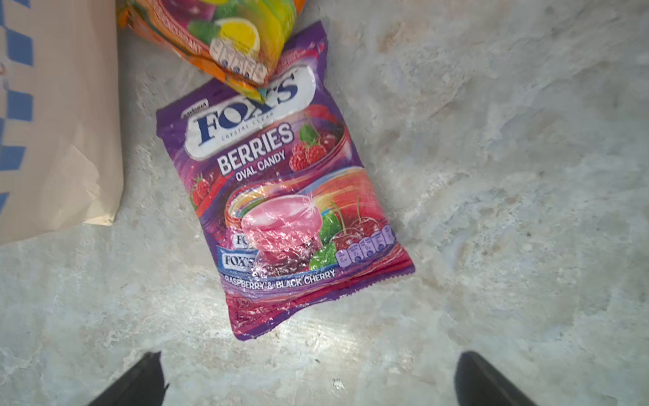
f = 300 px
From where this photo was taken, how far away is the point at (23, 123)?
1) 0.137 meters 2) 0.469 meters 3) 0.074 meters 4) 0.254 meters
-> 1)
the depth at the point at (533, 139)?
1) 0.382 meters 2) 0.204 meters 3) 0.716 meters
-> 2)
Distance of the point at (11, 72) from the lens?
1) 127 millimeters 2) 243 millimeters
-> 1)
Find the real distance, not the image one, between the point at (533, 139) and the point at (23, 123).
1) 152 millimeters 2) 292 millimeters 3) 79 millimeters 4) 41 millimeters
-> 2)
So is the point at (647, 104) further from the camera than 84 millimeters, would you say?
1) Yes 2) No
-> 1)
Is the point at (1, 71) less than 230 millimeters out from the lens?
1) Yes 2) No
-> 1)
